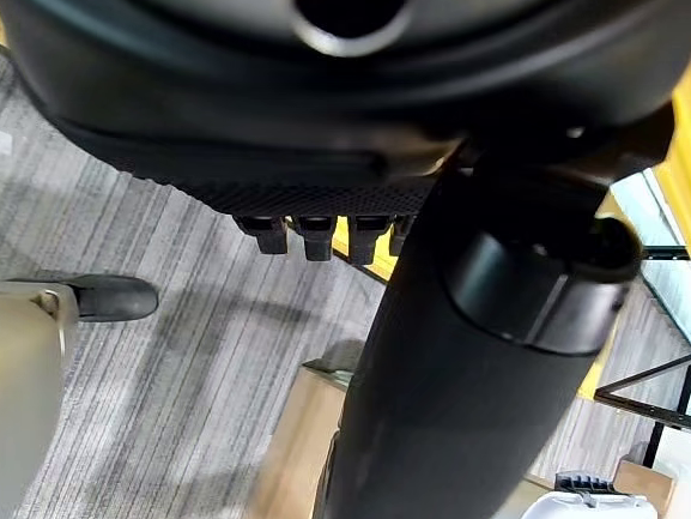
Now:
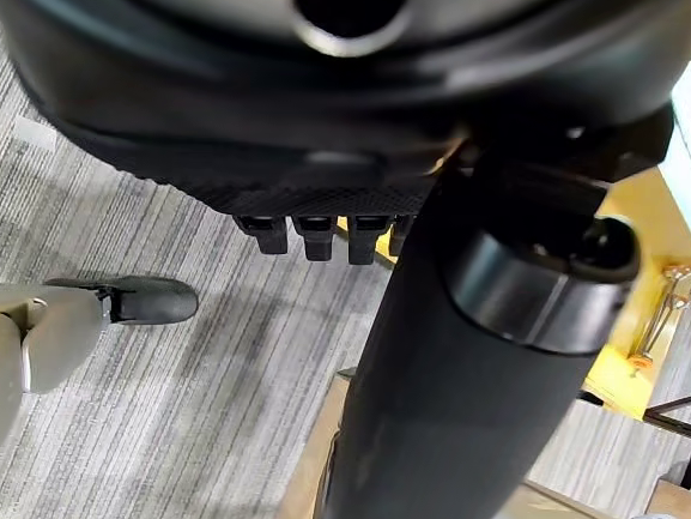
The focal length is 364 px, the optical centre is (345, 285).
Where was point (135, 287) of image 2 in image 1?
[93, 284]
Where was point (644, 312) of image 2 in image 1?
hidden
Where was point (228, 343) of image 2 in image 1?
[190, 338]
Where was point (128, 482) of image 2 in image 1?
[94, 477]
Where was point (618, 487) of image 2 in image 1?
[582, 468]
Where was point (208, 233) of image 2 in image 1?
[167, 231]
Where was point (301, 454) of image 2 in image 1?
[268, 446]
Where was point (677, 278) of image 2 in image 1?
hidden
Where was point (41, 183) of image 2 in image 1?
out of view
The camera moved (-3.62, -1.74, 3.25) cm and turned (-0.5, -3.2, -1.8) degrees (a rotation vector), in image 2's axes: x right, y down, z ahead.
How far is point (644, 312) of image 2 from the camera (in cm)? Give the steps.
Same point in image 1: hidden, so can't triangulate
Depth by eye ≈ 84.8 cm
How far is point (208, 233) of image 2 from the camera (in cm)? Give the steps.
Same point in image 1: (167, 231)
Lens distortion: small
Corrected for the turn = (167, 231) rotated by (0.5, 3.2, 1.8) degrees = (193, 224)
Shift in x = 193 − 208 = -15 px
Pixels from centre = 193 − 345 = -152 px
Depth = (focal length × move right − pixels from centre × move ahead) ÷ shift = (364 × (-3.62) − (-152) × 3.25) ÷ (-15) = (-1317.68 − (-494)) ÷ (-15) = -823.68 ÷ (-15) = 54.9 cm
